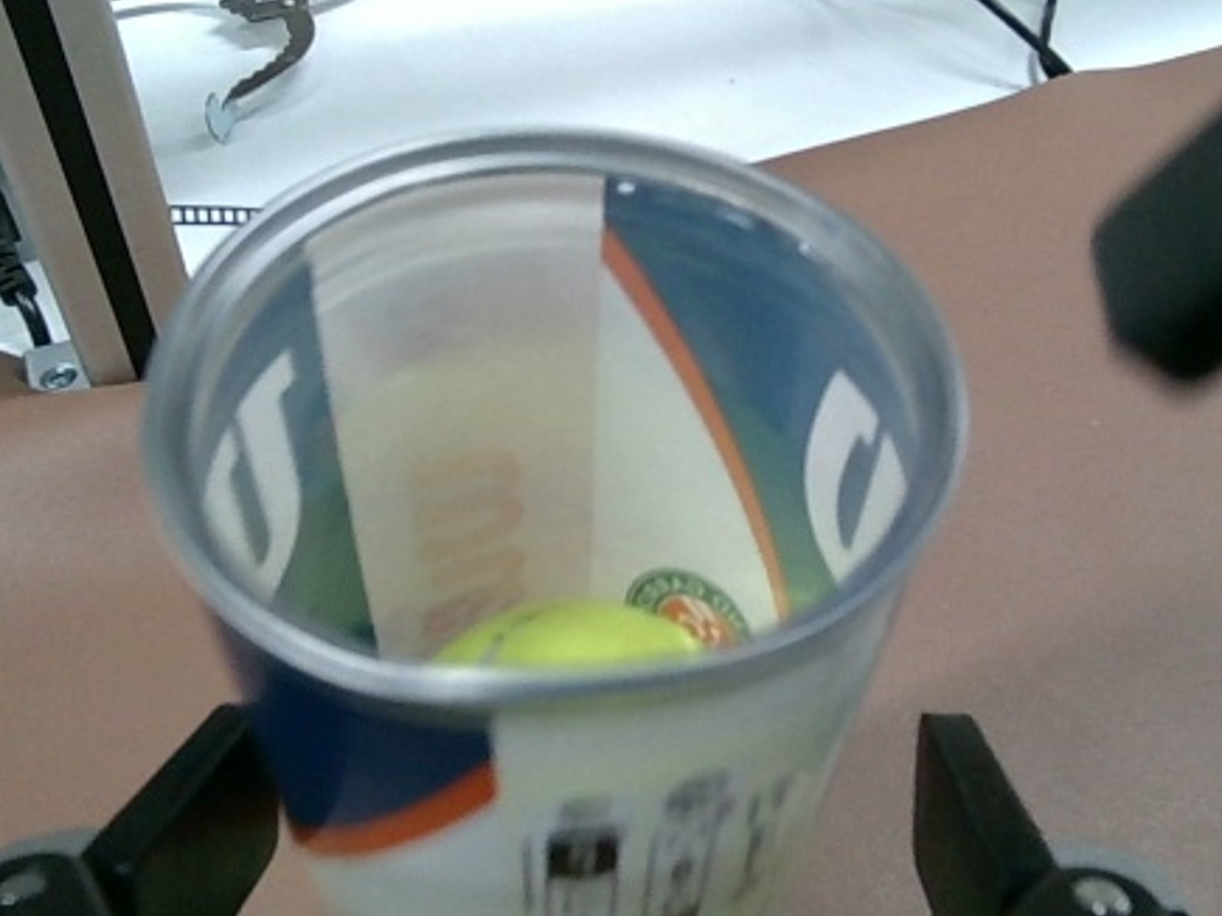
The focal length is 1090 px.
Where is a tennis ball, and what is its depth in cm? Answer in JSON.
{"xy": [568, 639], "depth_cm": 17.7}
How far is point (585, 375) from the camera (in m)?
0.157
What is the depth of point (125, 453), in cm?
34.4
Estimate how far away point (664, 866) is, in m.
0.105
